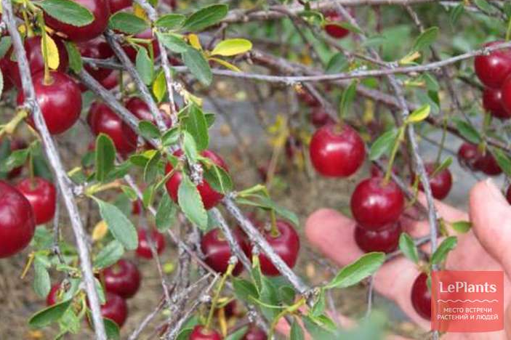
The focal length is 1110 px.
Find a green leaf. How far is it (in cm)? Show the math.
Position in the image: (66, 11)
Edges: (33, 1), (92, 20)
Size in pixels = sqrt((92 - 33)^2 + (20 - 1)^2) = 62 px
True size: about 1.8 cm
Depth = focal length * true size / size in pixels = 1110 * 1.8 / 62 = 32.2 cm
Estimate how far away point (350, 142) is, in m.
0.490
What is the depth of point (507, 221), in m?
0.455
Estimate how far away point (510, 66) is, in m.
0.438
